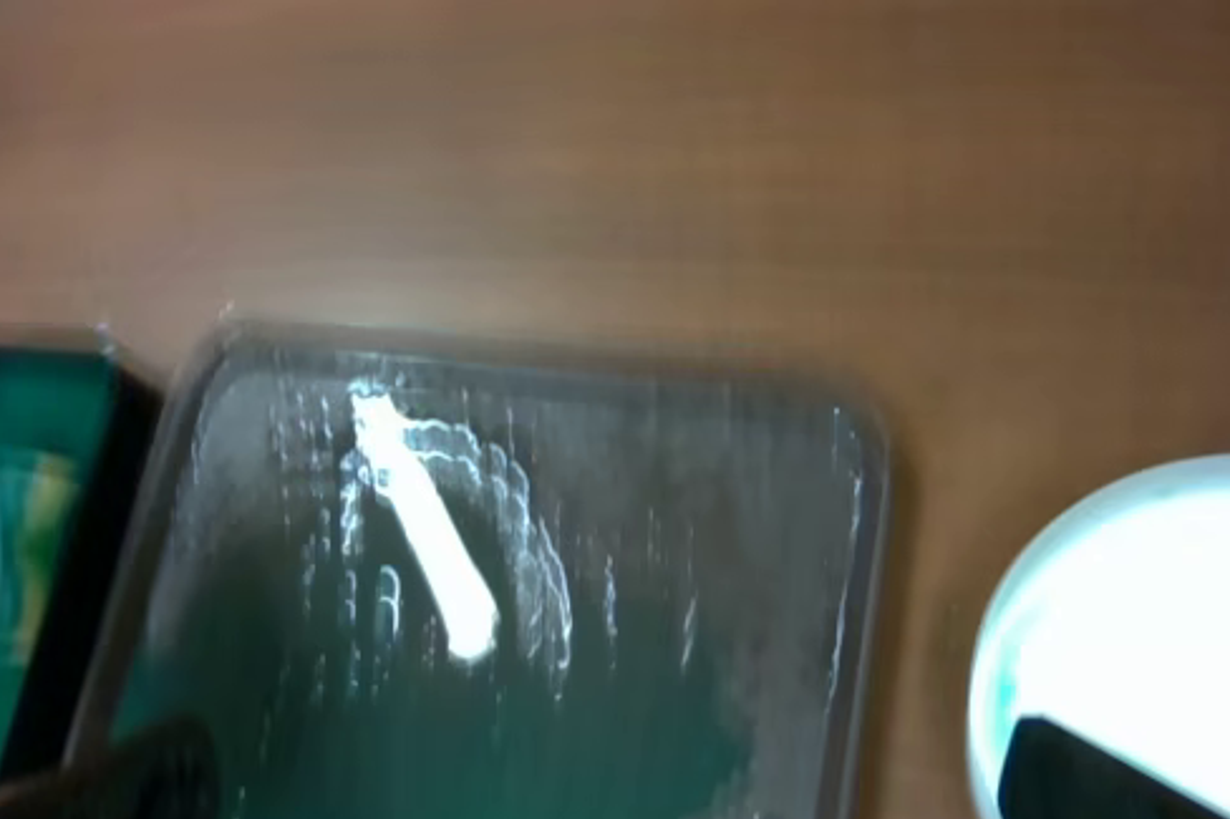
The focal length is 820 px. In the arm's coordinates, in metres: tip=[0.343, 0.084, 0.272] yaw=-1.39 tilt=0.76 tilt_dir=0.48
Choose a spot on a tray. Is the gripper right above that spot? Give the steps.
Tray: pixel (543, 580)
Going straight down, the gripper lands at: (785, 710)
Offset right in the picture ≈ -0.113 m
Offset up in the picture ≈ 0.059 m
Picture right, in the arm's axes = (cos(yaw), sin(yaw)) = (cos(-1.39), sin(-1.39)) = (0.180, -0.984)
Picture up, in the arm's axes = (-sin(yaw), cos(yaw)) = (0.984, 0.180)
Move = offset right × picture right + offset up × picture up = -0.113 × (0.180, -0.984) + 0.059 × (0.984, 0.180) = (0.038, 0.122) m
Goal = tip + move = (0.343, 0.084) + (0.038, 0.122) = (0.381, 0.206) m
Distance to move = √(0.038² + 0.122²) = 0.128 m
Lined up (within 0.02 m)? 0.128 ≥ 0.02, so no
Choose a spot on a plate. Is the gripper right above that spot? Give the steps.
Plate: pixel (1223, 641)
Going straight down, the gripper lands at: (785, 710)
Offset right in the picture ≈ 0.166 m
Offset up in the picture ≈ 0.026 m
Picture right, in the arm's axes = (cos(yaw), sin(yaw)) = (cos(-1.39), sin(-1.39)) = (0.180, -0.984)
Picture up, in the arm's axes = (-sin(yaw), cos(yaw)) = (0.984, 0.180)
Move = offset right × picture right + offset up × picture up = 0.166 × (0.180, -0.984) + 0.026 × (0.984, 0.180) = (0.055, -0.159) m
Goal = tip + move = (0.343, 0.084) + (0.055, -0.159) = (0.398, -0.075) m
Distance to move = √(0.055² + (-0.159)²) = 0.168 m
Lined up (within 0.02 m)? 0.168 ≥ 0.02, so no
